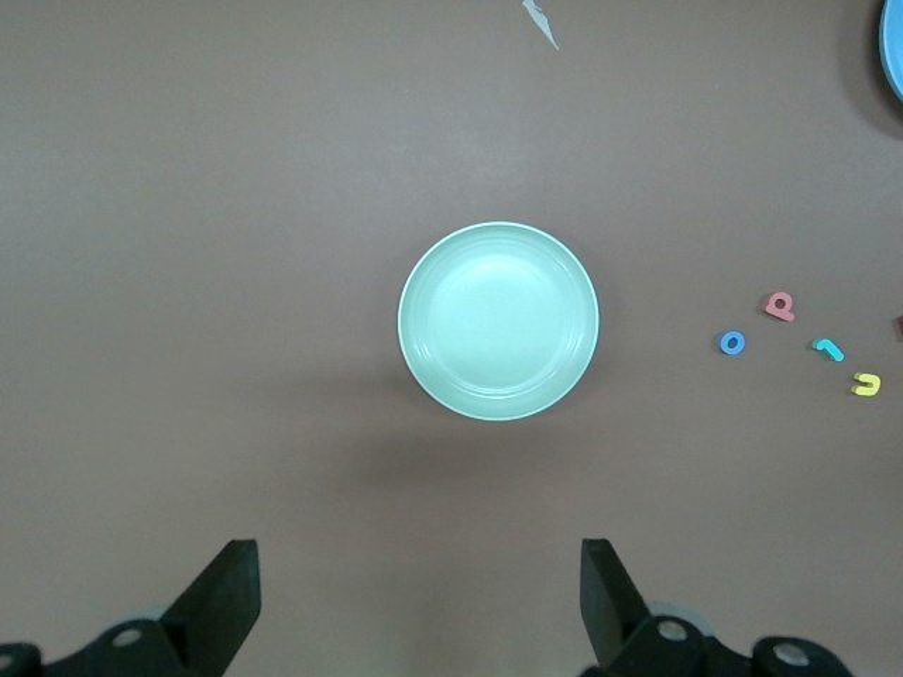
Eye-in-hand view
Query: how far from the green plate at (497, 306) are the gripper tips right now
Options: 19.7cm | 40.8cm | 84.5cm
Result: 40.8cm
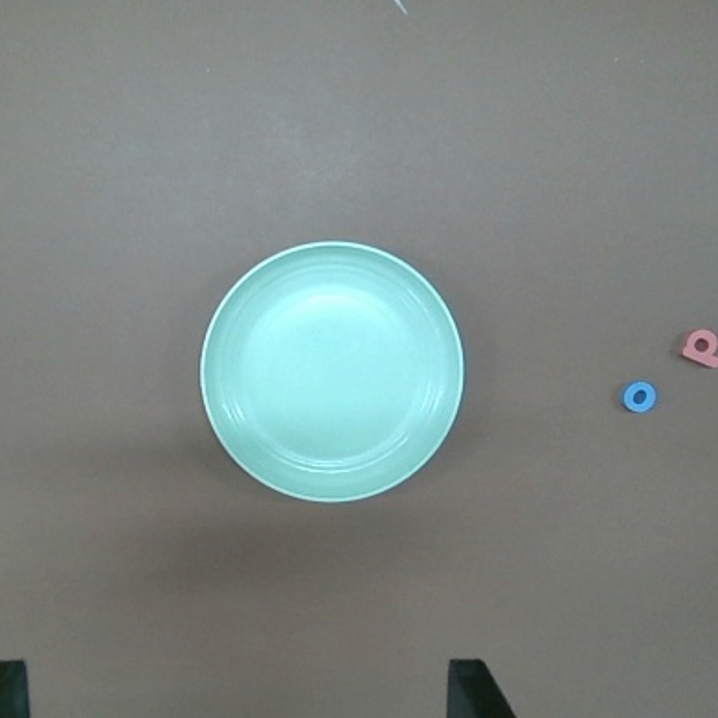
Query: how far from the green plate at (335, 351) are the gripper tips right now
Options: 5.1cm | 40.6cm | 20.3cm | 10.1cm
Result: 40.6cm
